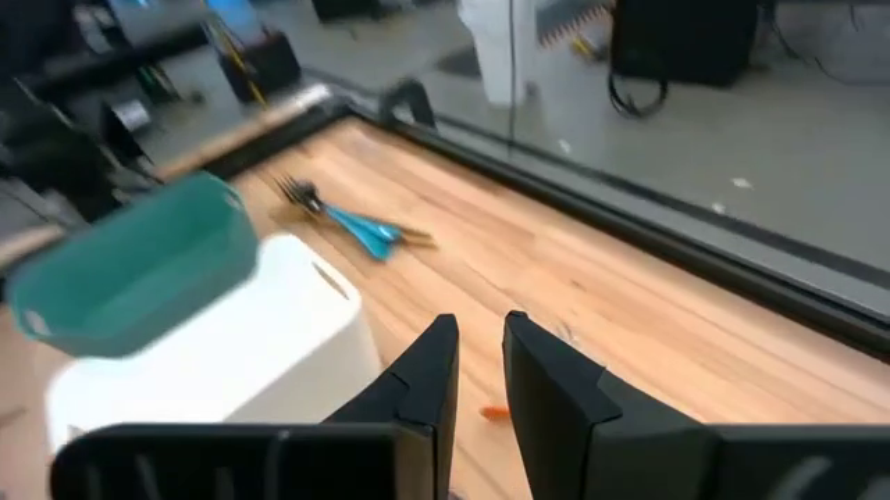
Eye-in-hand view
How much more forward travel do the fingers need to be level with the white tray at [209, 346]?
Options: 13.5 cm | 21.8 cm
21.8 cm
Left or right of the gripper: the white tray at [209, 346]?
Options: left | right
left
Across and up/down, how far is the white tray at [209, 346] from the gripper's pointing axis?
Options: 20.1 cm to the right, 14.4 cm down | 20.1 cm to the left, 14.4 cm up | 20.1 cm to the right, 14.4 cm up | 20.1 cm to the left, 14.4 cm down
20.1 cm to the left, 14.4 cm down
